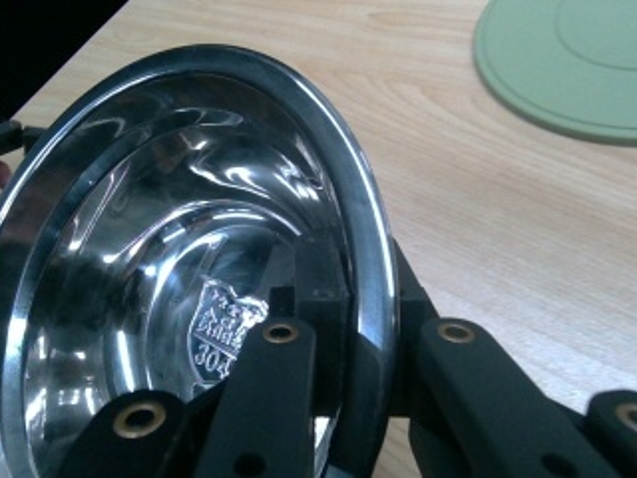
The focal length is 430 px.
Q: what's the real distance point (156,198) to point (24,190)
Tell me briefly.
A: 4.4cm or so.
Q: Compute the depth of point (24,190) in camera coordinates. Tell me briefly.
A: Maybe 14.7cm.
Q: What's the distance to point (389,459) from the camera position? Tell me briefly.
A: Maybe 15.5cm.
Q: How far is point (389,323) located from point (520,285)? Answer in a sentence.
A: My estimate is 11.7cm.
